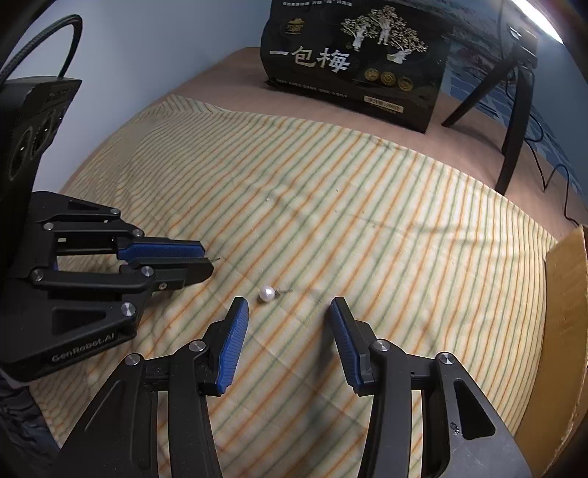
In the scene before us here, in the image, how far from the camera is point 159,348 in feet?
0.384

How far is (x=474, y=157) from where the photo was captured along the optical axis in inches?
7.35

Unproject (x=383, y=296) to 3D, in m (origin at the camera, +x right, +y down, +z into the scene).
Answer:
(0.055, 0.030, 0.122)

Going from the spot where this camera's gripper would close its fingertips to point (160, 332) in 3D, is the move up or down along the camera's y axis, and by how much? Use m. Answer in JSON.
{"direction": "down", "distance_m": 0.021}

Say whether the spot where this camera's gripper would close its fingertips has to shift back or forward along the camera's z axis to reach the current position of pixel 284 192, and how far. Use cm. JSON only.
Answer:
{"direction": "forward", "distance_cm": 3.7}

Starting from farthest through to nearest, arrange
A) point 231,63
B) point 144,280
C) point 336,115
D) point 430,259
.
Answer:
point 231,63
point 336,115
point 430,259
point 144,280

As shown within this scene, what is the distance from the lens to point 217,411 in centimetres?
9.8

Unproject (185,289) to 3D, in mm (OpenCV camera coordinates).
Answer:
(-67, 29, 135)

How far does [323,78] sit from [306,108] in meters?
0.047

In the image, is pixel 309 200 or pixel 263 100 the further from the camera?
pixel 263 100

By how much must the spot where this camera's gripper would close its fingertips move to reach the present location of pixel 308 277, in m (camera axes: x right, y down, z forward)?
(0.010, -0.017, 0.004)

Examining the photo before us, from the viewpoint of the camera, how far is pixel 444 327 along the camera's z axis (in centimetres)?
10.8

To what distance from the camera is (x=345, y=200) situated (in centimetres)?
15.8

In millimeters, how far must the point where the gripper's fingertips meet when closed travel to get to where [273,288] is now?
15

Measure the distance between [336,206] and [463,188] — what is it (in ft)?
0.417

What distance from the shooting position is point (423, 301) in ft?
0.386

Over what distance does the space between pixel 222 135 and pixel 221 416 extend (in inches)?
9.57

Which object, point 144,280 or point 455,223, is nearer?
point 144,280

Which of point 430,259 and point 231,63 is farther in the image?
point 231,63

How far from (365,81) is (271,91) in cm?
13.3

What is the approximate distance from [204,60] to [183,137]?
1.027ft

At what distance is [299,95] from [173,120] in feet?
0.569

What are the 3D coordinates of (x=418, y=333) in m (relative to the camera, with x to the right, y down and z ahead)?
(0.075, 0.052, 0.109)

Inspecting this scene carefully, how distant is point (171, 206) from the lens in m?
0.170

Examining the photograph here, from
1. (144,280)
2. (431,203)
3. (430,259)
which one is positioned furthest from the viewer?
(431,203)

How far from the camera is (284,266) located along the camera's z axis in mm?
138

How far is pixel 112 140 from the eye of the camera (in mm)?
252
